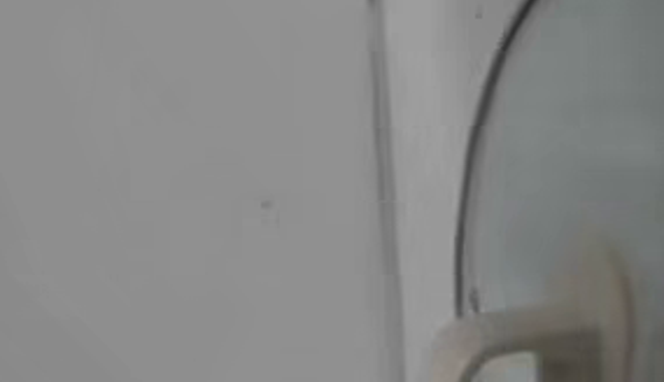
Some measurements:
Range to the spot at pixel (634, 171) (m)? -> About 0.213 m from the camera.
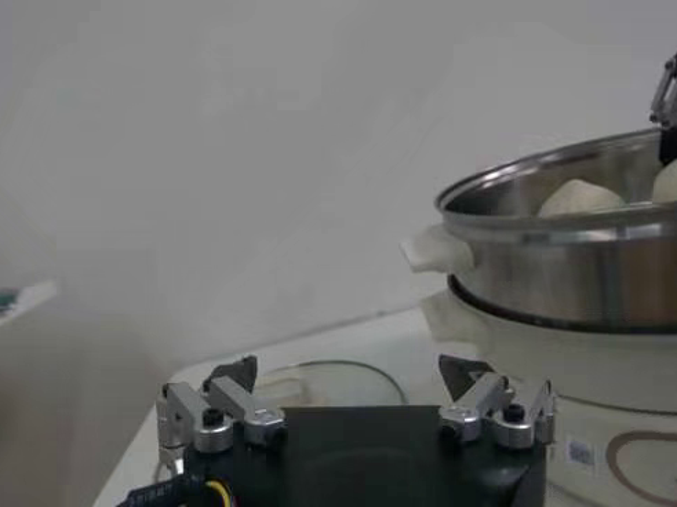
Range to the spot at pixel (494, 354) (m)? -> About 0.343 m from the camera.
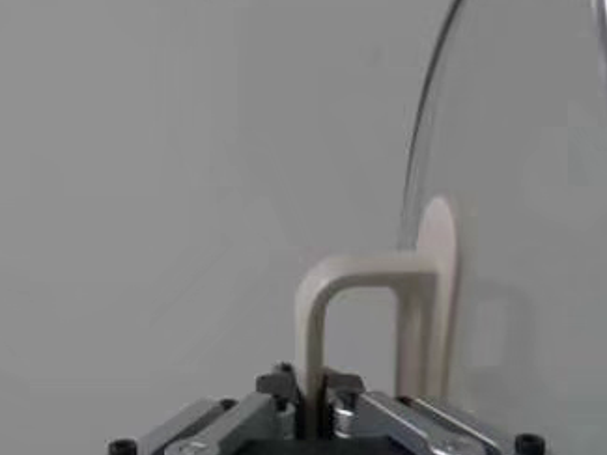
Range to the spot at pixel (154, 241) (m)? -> About 0.574 m from the camera.
